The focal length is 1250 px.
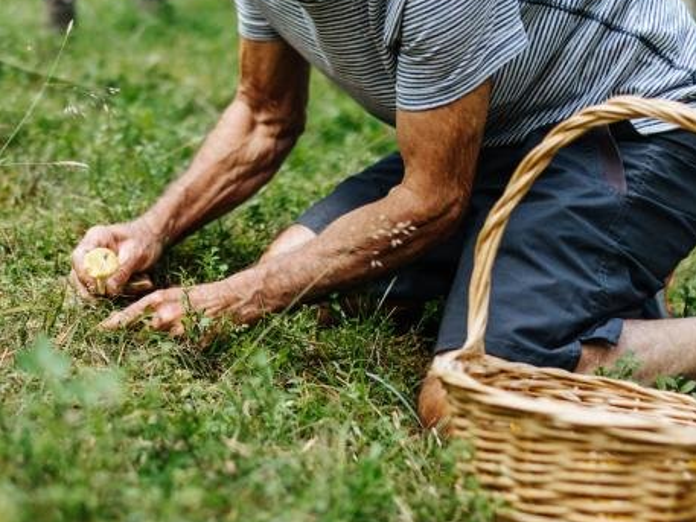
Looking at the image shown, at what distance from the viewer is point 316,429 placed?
2.91 m

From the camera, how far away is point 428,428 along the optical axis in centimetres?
309

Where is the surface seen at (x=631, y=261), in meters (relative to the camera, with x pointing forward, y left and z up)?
(3.33, -0.72, 0.01)

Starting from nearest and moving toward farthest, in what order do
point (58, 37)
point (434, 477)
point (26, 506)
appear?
point (26, 506) → point (434, 477) → point (58, 37)

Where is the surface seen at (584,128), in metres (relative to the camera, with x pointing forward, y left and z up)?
(2.83, -0.52, 0.30)

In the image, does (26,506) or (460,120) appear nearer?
(26,506)

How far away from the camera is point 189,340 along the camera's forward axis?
3119 millimetres

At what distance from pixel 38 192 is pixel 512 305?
171 centimetres

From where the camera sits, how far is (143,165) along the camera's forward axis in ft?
13.7

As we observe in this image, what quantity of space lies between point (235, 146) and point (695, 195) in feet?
4.20

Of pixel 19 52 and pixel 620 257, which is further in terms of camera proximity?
pixel 19 52

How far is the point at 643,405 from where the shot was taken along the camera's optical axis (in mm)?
3022

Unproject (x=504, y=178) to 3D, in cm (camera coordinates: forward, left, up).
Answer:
(350, -43, 23)

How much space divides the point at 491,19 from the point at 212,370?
109 cm

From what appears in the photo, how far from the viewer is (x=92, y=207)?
3910 millimetres

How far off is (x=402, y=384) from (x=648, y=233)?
29.4 inches

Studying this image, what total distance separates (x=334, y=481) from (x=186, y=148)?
221 centimetres

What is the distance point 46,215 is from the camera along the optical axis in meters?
3.81

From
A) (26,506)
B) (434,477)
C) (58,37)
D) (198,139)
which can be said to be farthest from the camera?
(58,37)

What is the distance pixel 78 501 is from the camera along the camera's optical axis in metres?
2.08

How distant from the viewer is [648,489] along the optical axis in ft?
8.12

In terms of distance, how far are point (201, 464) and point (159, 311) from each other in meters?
0.73

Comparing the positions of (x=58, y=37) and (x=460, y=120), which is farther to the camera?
(x=58, y=37)
